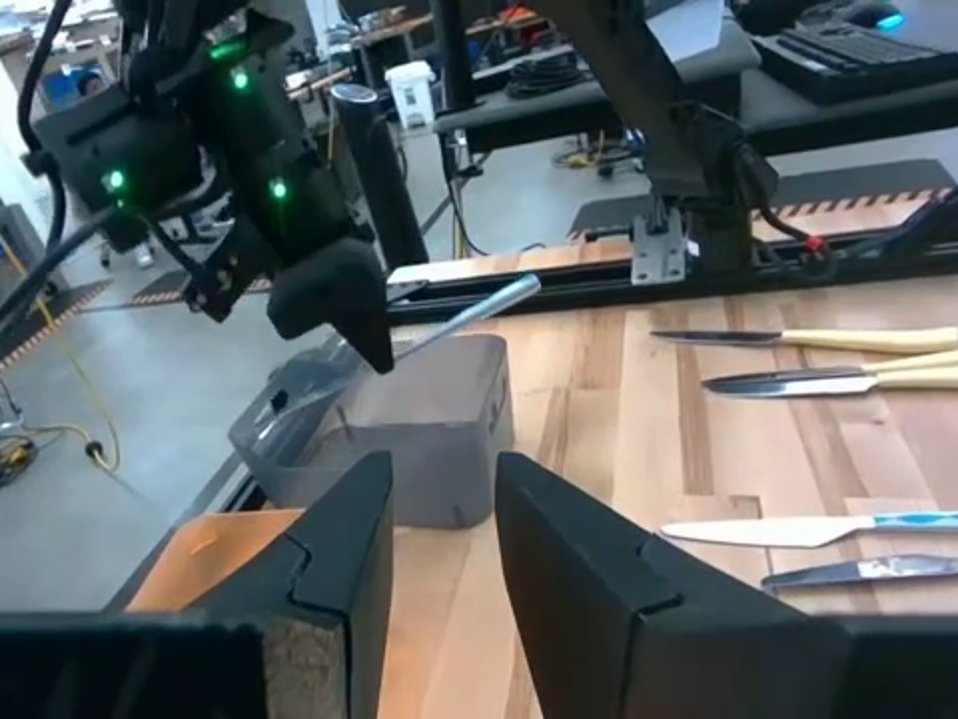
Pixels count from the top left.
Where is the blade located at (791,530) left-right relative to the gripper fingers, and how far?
It comes to 22.5 centimeters to the right.
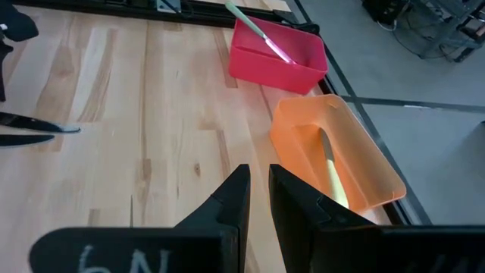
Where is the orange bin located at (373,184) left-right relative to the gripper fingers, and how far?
It comes to 18.6 centimeters to the right.
